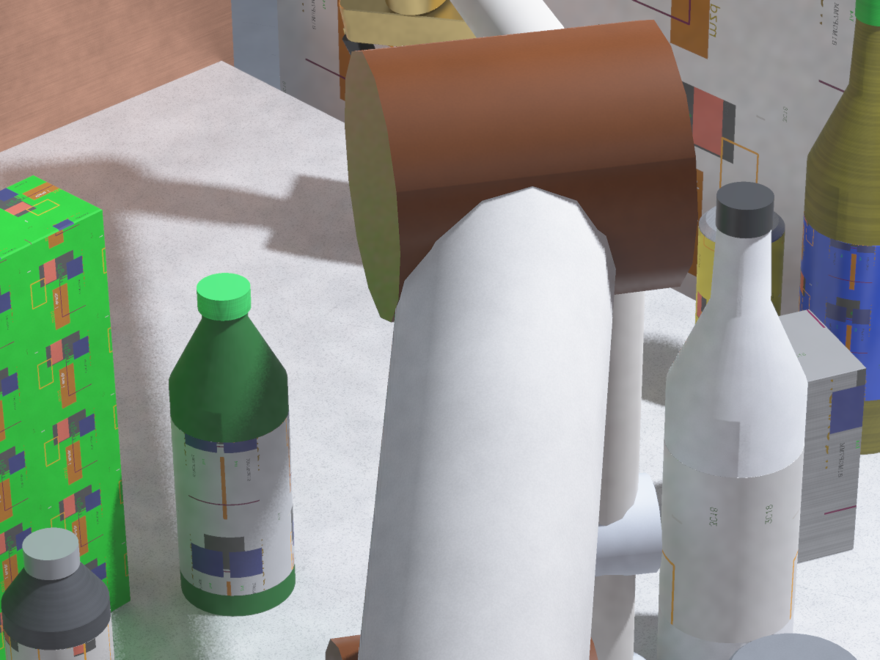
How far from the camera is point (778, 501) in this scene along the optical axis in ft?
5.76

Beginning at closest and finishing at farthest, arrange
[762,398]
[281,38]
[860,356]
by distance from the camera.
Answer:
[762,398] → [860,356] → [281,38]

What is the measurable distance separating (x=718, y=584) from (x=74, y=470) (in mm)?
364

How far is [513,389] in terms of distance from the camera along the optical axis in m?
1.16

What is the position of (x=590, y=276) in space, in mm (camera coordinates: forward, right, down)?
(1202, 55, -20)

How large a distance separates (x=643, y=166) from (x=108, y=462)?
0.70 metres

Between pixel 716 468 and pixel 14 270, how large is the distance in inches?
15.26

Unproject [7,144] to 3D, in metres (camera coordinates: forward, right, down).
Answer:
(2.373, -0.314, -0.135)

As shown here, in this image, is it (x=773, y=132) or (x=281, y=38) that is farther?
(x=281, y=38)

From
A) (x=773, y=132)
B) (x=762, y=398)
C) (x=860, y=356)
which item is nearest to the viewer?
(x=762, y=398)

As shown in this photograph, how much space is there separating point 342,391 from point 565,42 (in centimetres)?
88.1

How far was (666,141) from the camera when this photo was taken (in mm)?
1212

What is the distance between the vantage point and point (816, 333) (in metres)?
1.91

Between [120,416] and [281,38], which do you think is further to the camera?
[281,38]

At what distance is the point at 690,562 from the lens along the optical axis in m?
1.78

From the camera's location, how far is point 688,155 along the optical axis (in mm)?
1213

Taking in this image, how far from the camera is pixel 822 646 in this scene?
1.69 m

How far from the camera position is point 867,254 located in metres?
1.95

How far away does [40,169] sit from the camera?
2.35 m

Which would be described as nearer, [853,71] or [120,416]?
[853,71]

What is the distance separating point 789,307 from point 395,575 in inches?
44.43

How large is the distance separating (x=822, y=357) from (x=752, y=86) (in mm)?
344

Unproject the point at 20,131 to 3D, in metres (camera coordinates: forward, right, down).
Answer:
(2.377, -0.305, -0.144)
